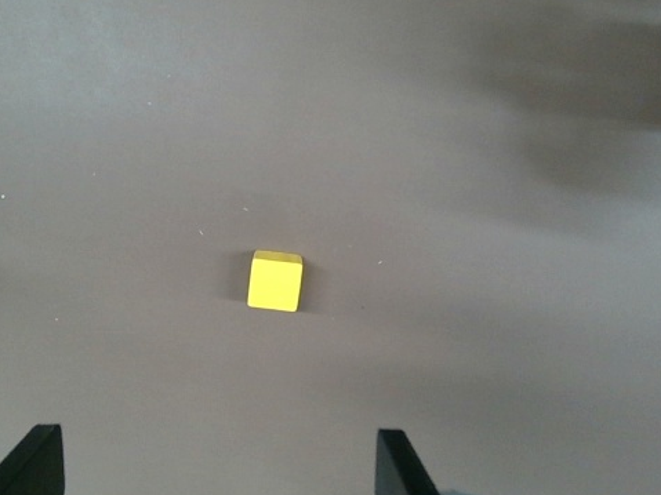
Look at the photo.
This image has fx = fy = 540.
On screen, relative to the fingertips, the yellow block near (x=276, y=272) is higher.
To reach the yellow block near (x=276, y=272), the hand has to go right.
